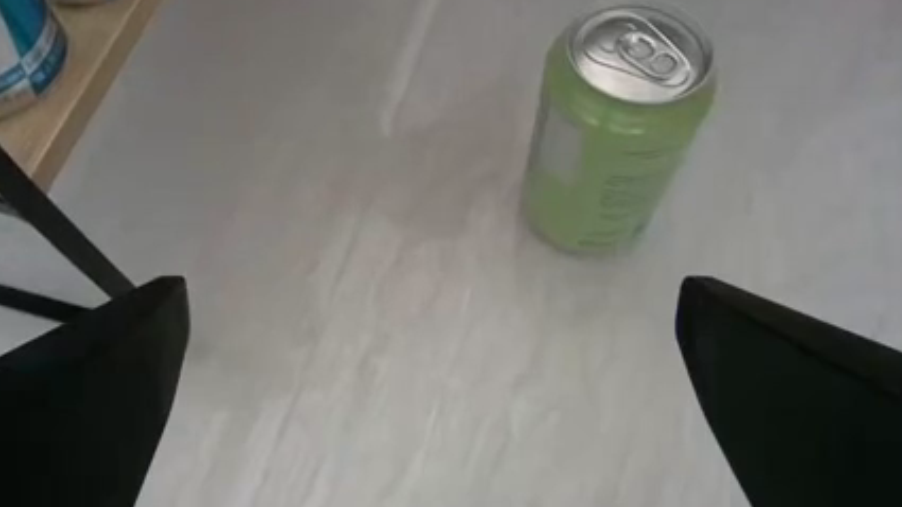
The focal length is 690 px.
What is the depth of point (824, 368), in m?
0.075
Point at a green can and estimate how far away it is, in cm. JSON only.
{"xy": [616, 128], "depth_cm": 26.1}
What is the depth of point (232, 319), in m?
0.349
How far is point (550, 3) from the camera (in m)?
0.434
